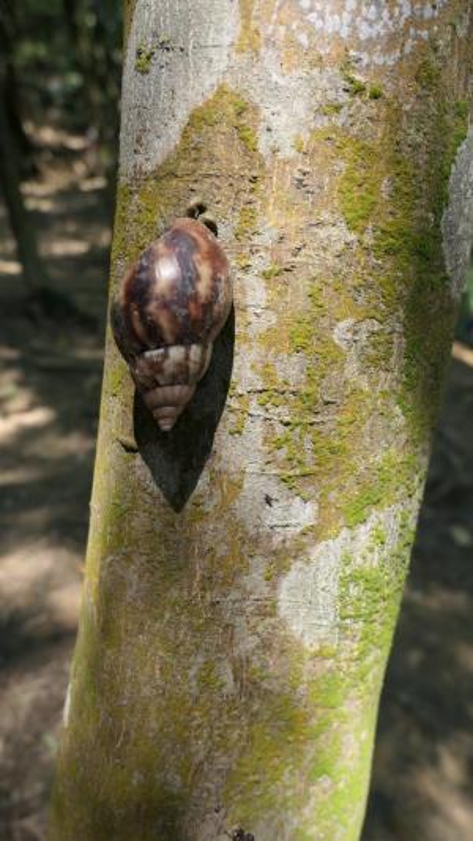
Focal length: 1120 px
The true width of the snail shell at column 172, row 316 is 0.036 metres.
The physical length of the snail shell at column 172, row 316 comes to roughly 0.068 metres.
